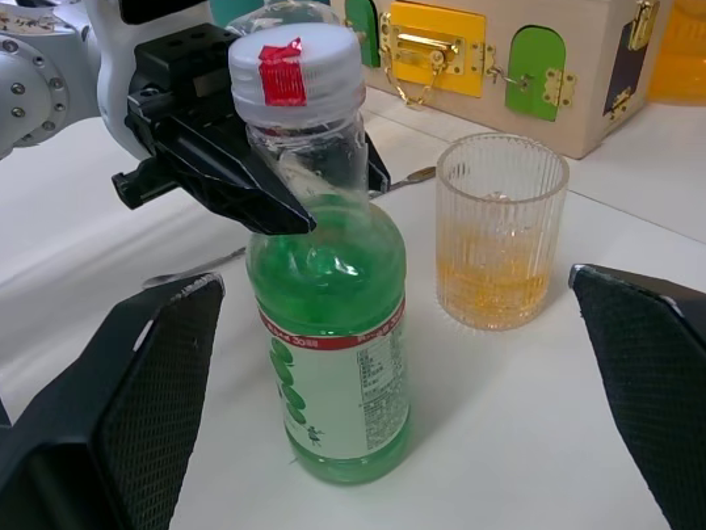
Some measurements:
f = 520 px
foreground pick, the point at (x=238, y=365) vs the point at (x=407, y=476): point at (x=407, y=476)
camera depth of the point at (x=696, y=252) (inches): 13.1
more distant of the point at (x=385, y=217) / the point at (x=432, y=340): point at (x=432, y=340)
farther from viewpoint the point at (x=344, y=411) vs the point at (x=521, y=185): point at (x=521, y=185)
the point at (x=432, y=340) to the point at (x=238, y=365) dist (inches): 4.5
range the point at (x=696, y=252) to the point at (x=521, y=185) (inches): 5.6
